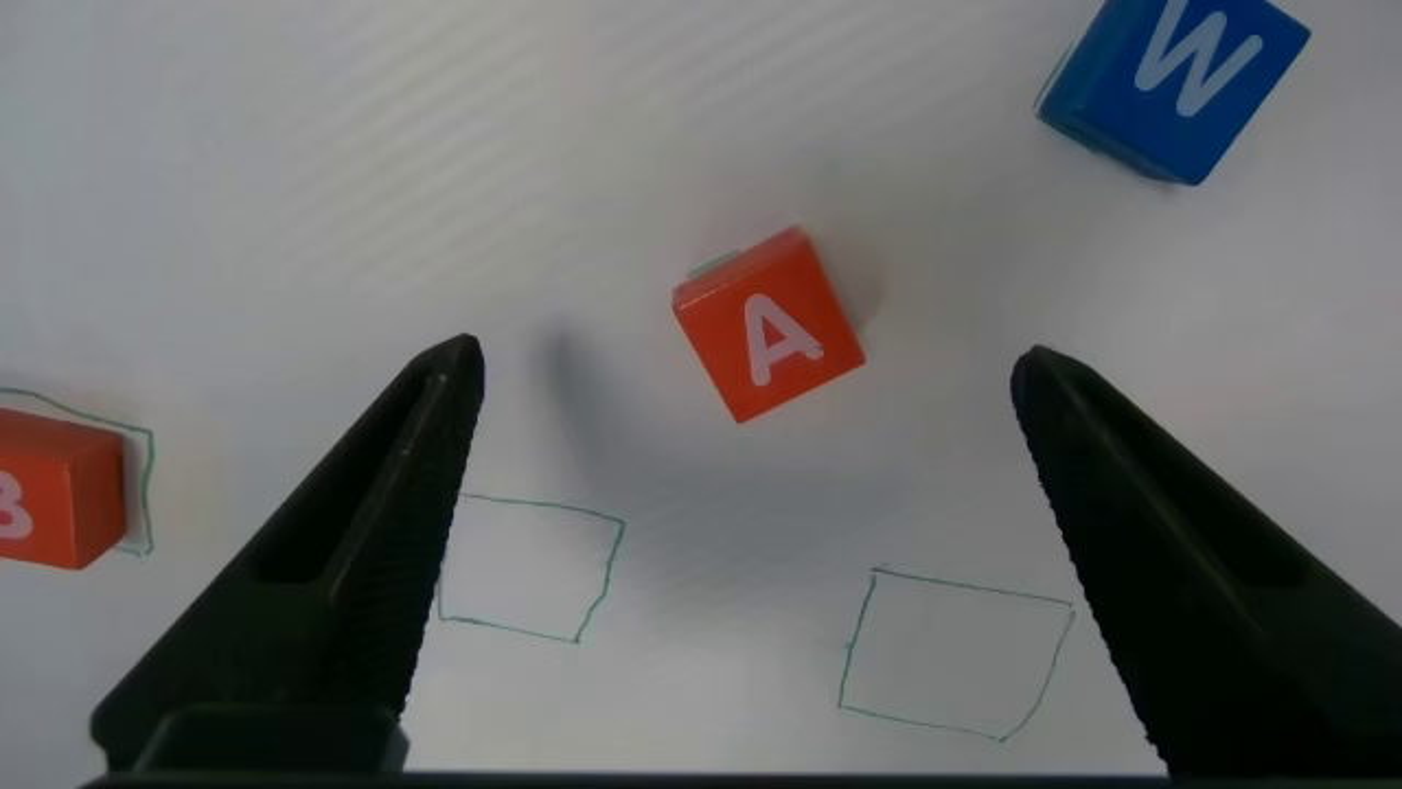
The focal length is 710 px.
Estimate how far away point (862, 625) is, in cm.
18.7
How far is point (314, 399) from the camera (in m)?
0.161
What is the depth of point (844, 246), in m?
0.150
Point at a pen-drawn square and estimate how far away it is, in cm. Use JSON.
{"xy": [956, 645], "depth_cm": 19.1}
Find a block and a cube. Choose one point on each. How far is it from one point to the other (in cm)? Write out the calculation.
Block: pixel (756, 307), depth ~ 13.9 cm
Cube: pixel (60, 456), depth ~ 15.0 cm
Gap across the image ~ 15.1 cm
Depth gap = 15.0 - 13.9 = 1.1 cm
Total distance = sqrt(gap across the image**2 + depth gap**2) = sqrt(15.1**2 + 1.1**2) = 15.1 cm
